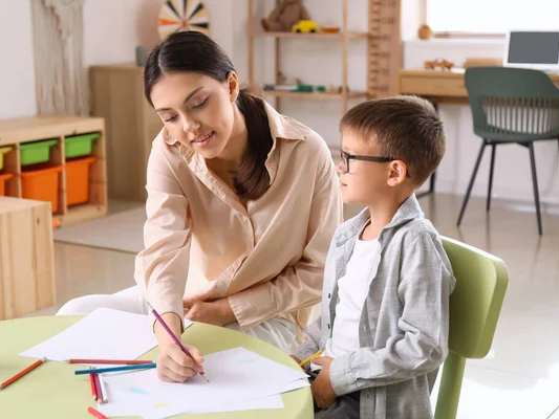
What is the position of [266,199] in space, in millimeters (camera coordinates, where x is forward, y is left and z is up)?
(1803, 26, 21)

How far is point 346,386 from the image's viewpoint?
1.40 metres

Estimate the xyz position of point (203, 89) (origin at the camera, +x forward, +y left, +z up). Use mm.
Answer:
(1573, 137, 217)

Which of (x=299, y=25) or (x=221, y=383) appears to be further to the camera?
(x=299, y=25)

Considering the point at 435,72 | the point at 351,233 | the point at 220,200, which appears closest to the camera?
the point at 351,233

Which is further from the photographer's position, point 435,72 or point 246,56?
point 246,56

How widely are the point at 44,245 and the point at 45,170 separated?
1354 millimetres

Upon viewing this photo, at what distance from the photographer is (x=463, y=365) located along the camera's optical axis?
4.69 ft

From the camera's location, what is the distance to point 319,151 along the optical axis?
1805 millimetres

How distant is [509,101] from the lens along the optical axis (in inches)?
196

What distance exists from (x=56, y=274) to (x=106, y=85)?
1.89 m

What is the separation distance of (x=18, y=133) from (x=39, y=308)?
1.38 metres

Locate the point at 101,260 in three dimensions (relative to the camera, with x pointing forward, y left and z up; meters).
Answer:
(3.95, 0.81, -0.23)

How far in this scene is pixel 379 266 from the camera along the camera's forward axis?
1.42 m

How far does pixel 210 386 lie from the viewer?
1222 millimetres

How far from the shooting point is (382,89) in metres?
5.82

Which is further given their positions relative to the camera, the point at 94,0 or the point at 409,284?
the point at 94,0

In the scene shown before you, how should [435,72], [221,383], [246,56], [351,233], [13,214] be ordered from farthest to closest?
[246,56] > [435,72] > [13,214] > [351,233] > [221,383]

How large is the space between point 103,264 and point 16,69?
163cm

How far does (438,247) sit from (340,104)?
476cm

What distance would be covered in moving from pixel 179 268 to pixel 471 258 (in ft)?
1.85

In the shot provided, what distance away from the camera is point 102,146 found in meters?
4.97

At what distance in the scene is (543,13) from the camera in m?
5.33
